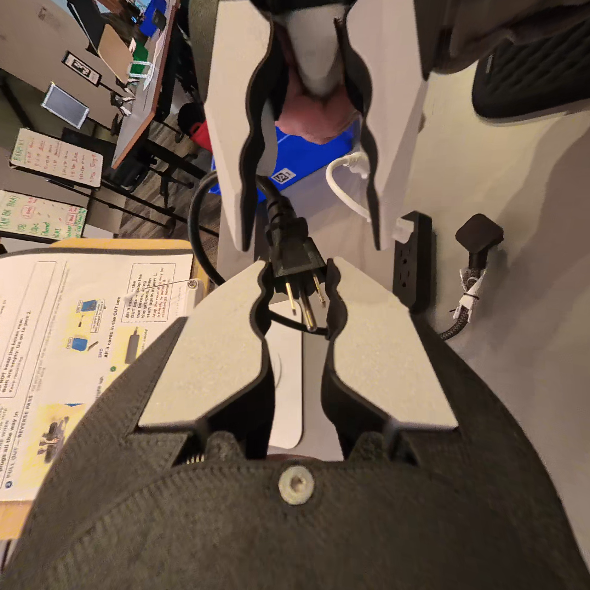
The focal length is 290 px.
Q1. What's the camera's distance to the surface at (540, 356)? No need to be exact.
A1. 26 centimetres.

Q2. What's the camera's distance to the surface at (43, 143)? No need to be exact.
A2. 134 centimetres.

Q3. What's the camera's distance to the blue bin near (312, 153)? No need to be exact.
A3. 47 centimetres.

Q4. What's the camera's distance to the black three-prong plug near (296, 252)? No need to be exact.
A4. 13 centimetres.

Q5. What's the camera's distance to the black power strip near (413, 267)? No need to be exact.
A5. 32 centimetres.

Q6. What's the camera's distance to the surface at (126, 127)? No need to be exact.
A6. 231 centimetres.

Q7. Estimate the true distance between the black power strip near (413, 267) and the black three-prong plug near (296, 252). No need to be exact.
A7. 23 centimetres.

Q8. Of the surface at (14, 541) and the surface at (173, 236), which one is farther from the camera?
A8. The surface at (173, 236).

